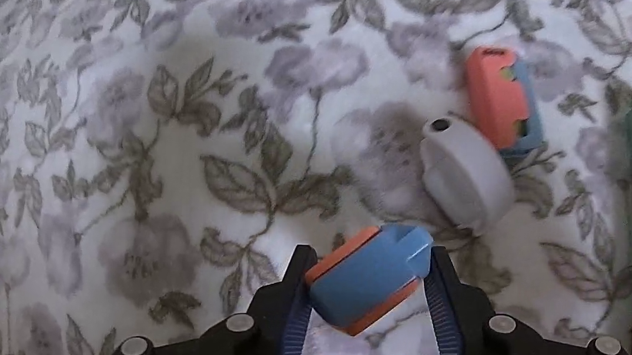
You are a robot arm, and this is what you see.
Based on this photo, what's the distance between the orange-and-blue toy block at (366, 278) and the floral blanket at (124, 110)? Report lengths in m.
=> It comes to 0.227 m.
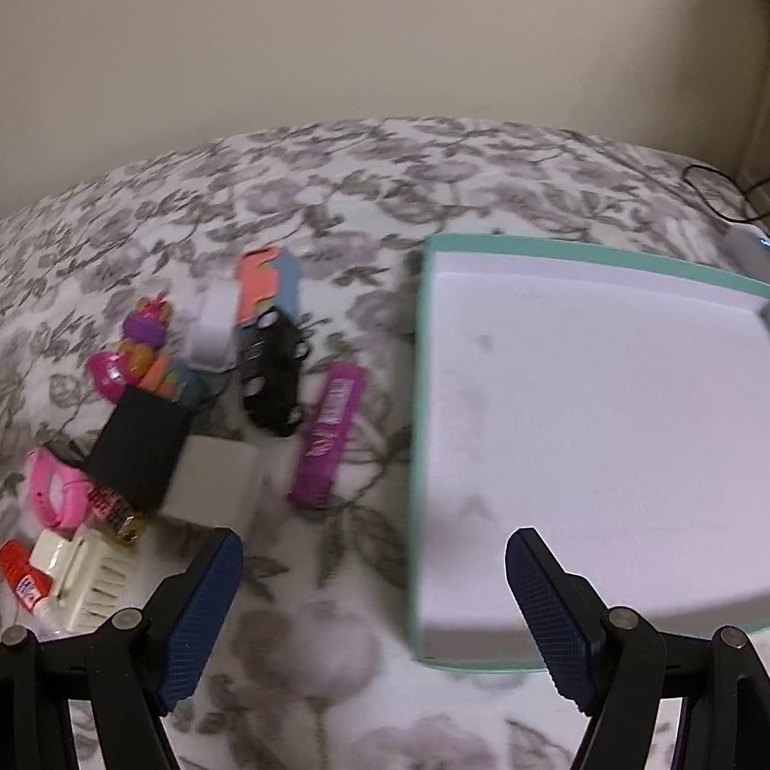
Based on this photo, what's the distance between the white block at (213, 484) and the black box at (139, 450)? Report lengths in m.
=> It comes to 0.040 m.
